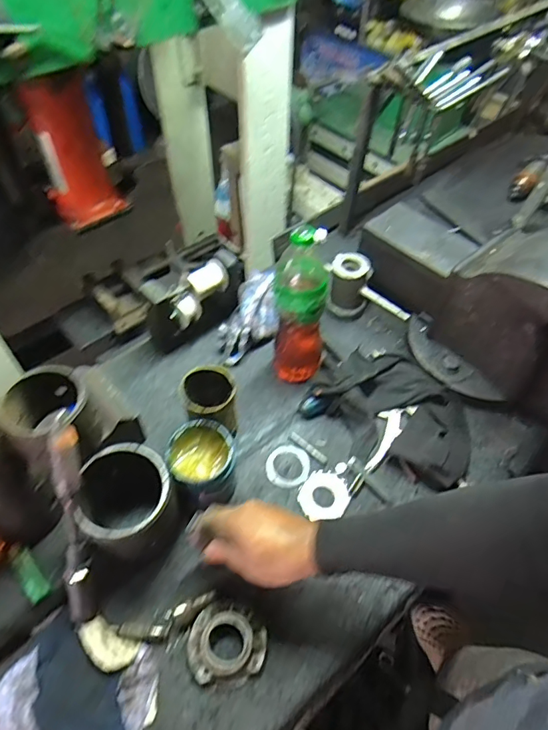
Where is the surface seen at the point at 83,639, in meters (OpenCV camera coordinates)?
(-0.218, 0.314, 0.542)

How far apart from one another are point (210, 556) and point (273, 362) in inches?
14.11

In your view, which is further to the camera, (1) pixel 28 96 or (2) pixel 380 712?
(2) pixel 380 712

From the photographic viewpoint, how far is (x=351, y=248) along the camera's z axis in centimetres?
101.5

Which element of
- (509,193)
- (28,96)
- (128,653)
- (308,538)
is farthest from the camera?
(509,193)

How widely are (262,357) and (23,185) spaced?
0.489 meters

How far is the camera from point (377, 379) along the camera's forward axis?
2.481 ft

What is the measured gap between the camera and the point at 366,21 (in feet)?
5.215

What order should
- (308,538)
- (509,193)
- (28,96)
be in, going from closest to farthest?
(308,538) → (28,96) → (509,193)

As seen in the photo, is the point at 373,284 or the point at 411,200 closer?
the point at 373,284

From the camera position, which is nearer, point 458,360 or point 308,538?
point 308,538

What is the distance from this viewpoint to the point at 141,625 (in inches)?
22.68

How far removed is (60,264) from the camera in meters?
2.261

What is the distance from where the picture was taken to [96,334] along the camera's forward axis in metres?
1.026

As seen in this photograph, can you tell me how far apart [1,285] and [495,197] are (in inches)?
84.46

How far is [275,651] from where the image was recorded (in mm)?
577

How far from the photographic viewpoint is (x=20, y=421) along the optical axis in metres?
0.507

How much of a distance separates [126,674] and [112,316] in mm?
695

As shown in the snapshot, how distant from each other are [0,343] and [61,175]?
0.303 metres

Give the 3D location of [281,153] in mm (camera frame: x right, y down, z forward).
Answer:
(16, -432, 965)

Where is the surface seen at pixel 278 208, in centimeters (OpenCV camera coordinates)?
(1.0, -35.4, 107.0)

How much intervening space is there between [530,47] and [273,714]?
3.935 ft

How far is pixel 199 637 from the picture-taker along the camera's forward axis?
1.837 ft
